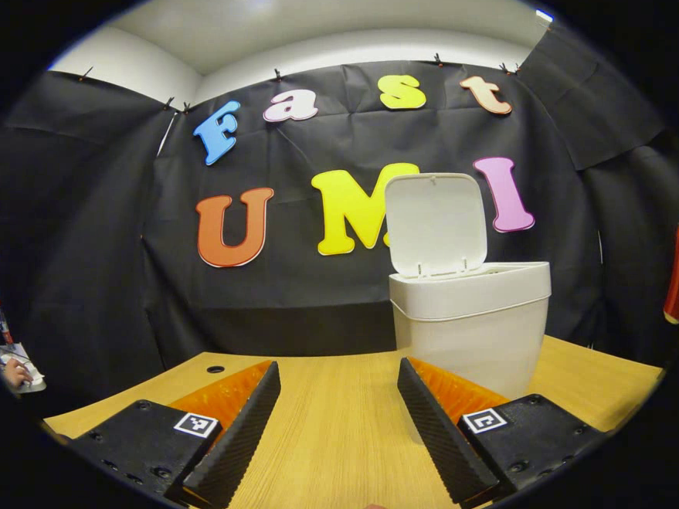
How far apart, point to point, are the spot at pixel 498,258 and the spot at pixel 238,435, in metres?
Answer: 0.815 metres.
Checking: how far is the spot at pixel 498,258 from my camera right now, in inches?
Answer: 26.3 inches.
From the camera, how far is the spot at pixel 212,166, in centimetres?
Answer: 78.6 centimetres.
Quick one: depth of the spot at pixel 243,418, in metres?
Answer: 0.076 metres.
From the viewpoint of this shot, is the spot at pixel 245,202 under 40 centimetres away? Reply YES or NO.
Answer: NO.
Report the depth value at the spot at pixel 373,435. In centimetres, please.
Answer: 26.7 centimetres.
